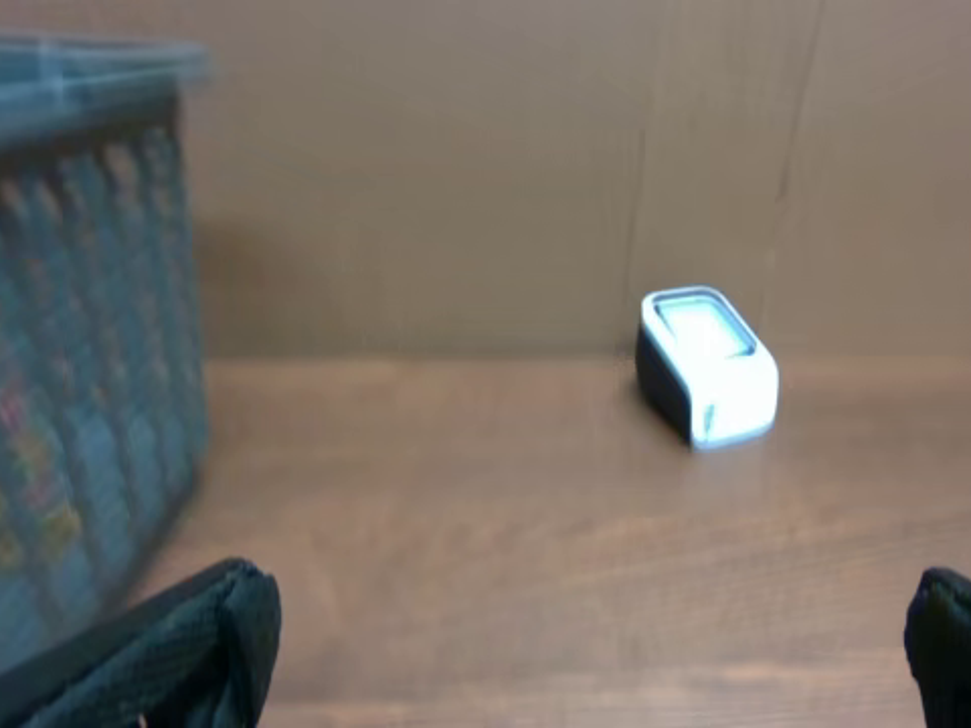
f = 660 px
Estimate how far the basket at (69, 415) sits to the left or right of the gripper tips.
Just about 0.223 meters left.

How much approach distance remains between the fingertips and the basket at (69, 415)?
About 0.174 meters, forward only.

